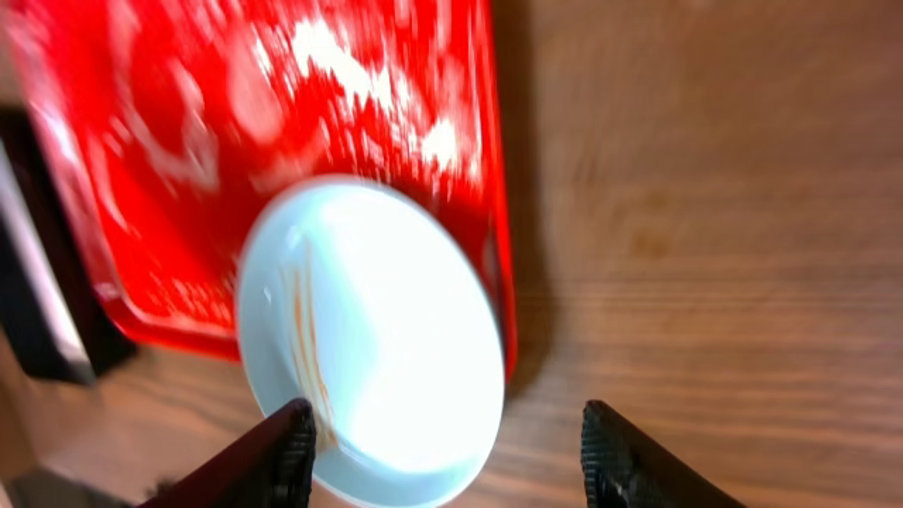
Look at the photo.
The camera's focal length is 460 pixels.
Quick one: is the glossy red plastic tray at pixel 127,212 leftward of the tool tip?
a. Yes
b. No
a. Yes
Going 60 cm along the direction the fingers point: short of the glossy red plastic tray at pixel 127,212 still?
a. Yes
b. No
b. No
